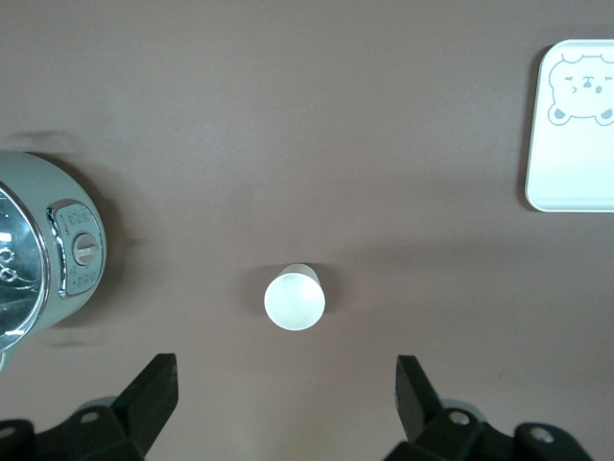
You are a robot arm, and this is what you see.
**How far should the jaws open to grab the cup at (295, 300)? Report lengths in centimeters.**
8.0

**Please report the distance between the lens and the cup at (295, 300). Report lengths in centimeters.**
46.2

